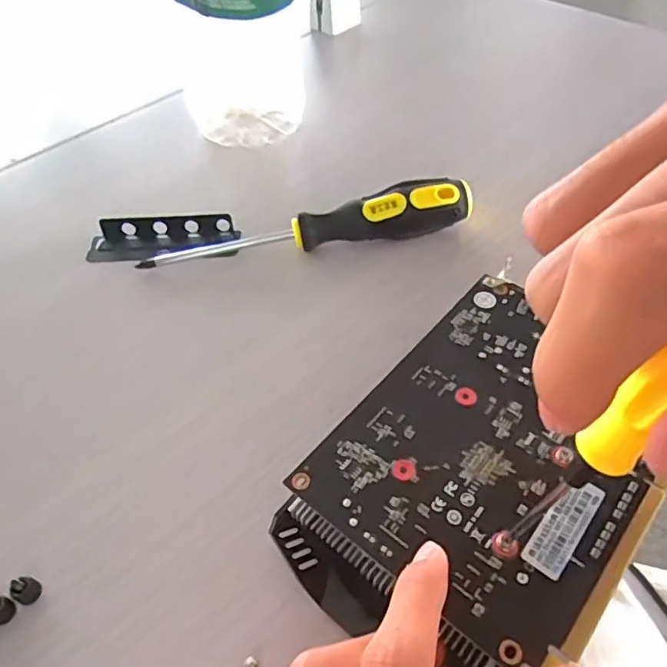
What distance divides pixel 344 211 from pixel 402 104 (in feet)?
0.58

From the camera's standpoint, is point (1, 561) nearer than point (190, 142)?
Yes

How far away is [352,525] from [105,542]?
0.11 metres

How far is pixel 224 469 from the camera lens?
0.854 ft

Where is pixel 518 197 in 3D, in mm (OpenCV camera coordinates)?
(127, -94, 396)

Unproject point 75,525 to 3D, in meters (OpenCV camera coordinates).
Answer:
(-0.109, 0.082, 0.244)

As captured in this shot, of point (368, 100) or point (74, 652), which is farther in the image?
point (368, 100)

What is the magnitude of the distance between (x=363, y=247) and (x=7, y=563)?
241 millimetres

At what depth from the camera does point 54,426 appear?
27.2cm

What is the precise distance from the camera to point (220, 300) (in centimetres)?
33.1

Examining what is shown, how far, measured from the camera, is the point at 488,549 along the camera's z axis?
19.7 centimetres

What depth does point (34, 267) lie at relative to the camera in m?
0.35

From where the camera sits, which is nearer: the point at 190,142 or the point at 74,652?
the point at 74,652

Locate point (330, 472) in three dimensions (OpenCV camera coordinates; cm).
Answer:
(-0.1, 5.3, 21.8)

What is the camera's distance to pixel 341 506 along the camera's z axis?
209mm

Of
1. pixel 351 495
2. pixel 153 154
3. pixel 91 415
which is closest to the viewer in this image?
pixel 351 495

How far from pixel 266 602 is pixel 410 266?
7.89 inches

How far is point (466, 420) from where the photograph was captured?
23.1 centimetres

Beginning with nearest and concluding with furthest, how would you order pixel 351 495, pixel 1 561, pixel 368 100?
pixel 351 495 → pixel 1 561 → pixel 368 100

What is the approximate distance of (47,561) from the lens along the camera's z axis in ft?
0.77

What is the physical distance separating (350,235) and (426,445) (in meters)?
0.16

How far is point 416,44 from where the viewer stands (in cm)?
53.3

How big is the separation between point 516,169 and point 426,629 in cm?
34.4
